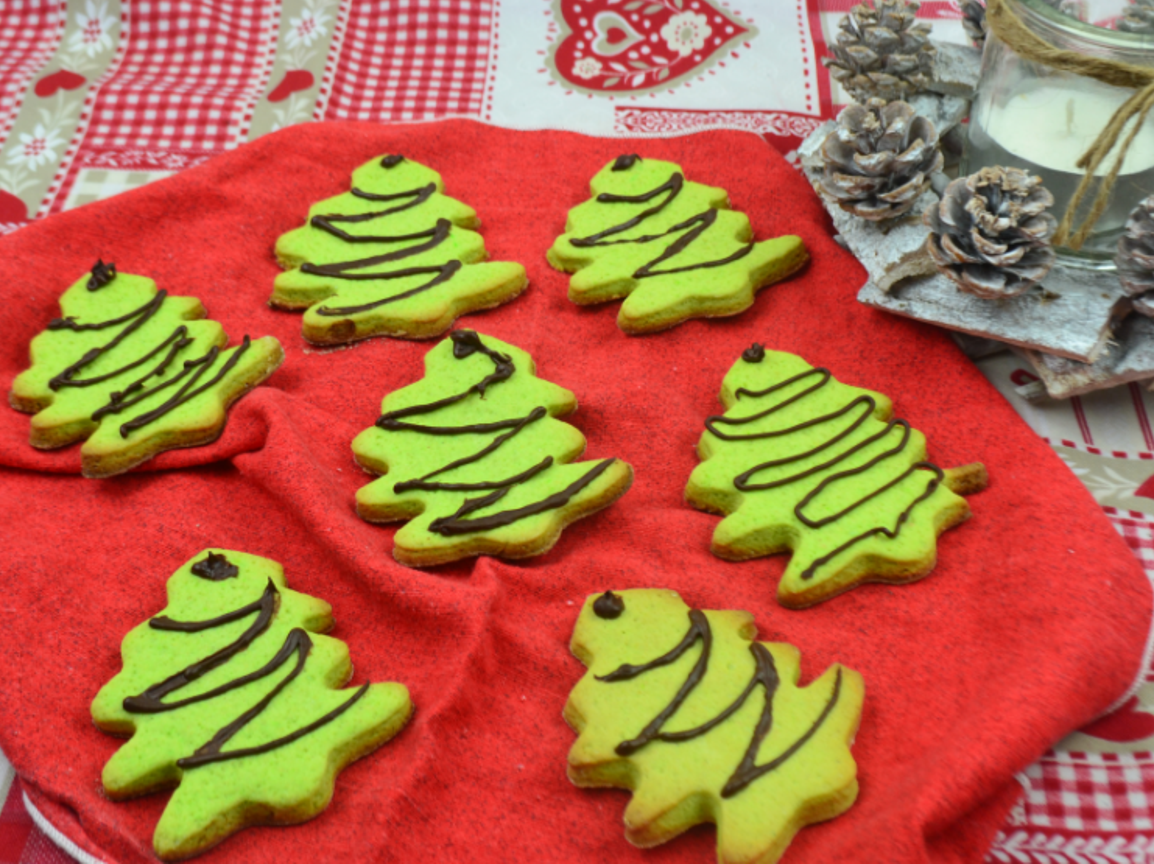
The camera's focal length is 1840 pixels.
Find the true width of the christmas tree shaped cookie at pixel (239, 705). Report lengths in cm.
Approximately 6.4 cm.

What's the z-distance of the white candle in jar at pixel (1072, 128) from the camera, in cm?
Its depth is about 52.4 cm.

Estimate how far the white candle in jar at pixel (1072, 128) lies from the christmas tree shaped cookie at pixel (239, 705) in the physical scene. Report lengths in cm.
Close to 28.3 cm.

